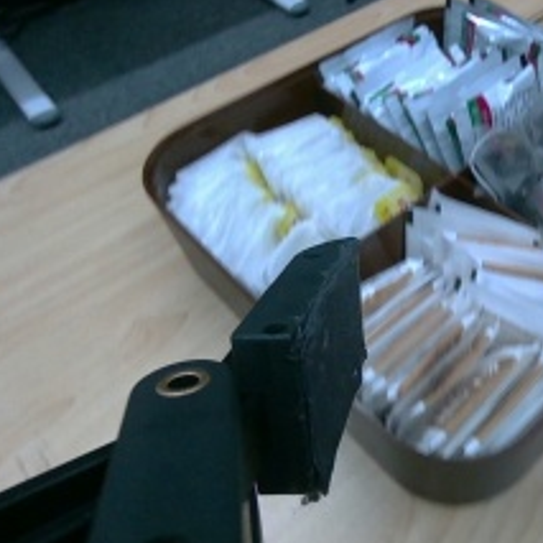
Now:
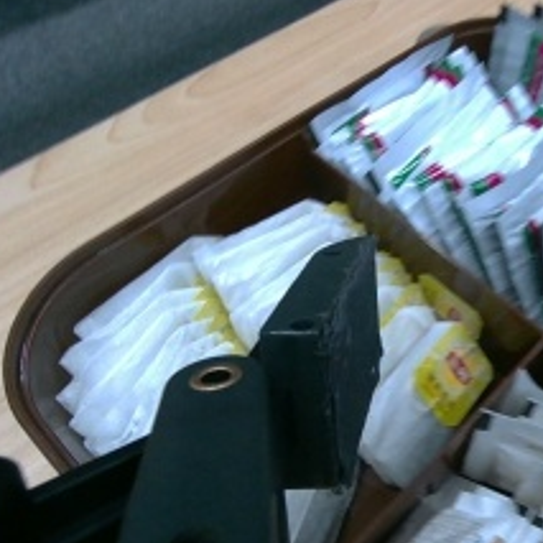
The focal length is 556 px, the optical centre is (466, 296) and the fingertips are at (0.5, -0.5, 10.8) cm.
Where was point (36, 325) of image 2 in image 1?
[156, 171]
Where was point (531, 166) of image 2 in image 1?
[454, 84]
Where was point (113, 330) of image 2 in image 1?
[197, 178]
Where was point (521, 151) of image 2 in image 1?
[449, 77]
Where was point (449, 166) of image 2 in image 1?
[403, 87]
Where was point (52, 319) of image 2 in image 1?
[164, 168]
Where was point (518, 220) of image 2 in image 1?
[442, 113]
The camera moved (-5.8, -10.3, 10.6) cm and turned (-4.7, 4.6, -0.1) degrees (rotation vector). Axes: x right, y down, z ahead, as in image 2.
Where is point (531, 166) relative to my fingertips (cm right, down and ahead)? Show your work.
Same point in image 1: (454, 84)
Lens distortion: small
Without the rotation = (454, 84) rotated by (4.7, -4.6, 0.1) degrees = (408, 29)
Parallax in y = 29 - 166 = -137 px
Pixels from centre = 29 - 296 = -267 px
Depth = (focal length * move down - pixels from centre * move ahead) / parallax = (556 * (-10.3) - (-267) * 10.6) / (-137) = (-5726.8 - (-2830.2)) / (-137) = -2896.6 / (-137) = 21.1 cm
Right of the camera = (x - centre x) * depth / focal length = (531 - 466) * 21.1 / 556 = 2.5 cm
Down from the camera = (y - centre y) * depth / focal length = (166 - 296) * 21.1 / 556 = -4.9 cm
Offset = (right, down, depth) - fingertips = (2.5, -4.9, 21.1) - (0.5, -0.5, 10.8) = (2.0, -4.4, 10.3) cm
Between the fingers? no
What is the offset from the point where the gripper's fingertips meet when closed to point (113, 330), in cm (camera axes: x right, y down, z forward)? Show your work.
Same point in image 1: (197, 178)
Lens distortion: small
Without the rotation = (197, 178) rotated by (4.7, -4.6, 0.1) degrees = (133, 122)
Parallax in y = 122 - 330 = -208 px
Pixels from centre = 122 - 296 = -174 px
Depth = (focal length * move down - pixels from centre * move ahead) / parallax = (556 * (-10.3) - (-174) * 10.6) / (-208) = (-5726.8 - (-1844.4)) / (-208) = -3882.4 / (-208) = 18.7 cm
Right of the camera = (x - centre x) * depth / focal length = (113 - 466) * 18.7 / 556 = -11.9 cm
Down from the camera = (y - centre y) * depth / focal length = (330 - 296) * 18.7 / 556 = 1.1 cm
Offset = (right, down, depth) - fingertips = (-11.9, 1.1, 18.7) - (0.5, -0.5, 10.8) = (-12.4, 1.6, 7.9) cm
Between the fingers? no
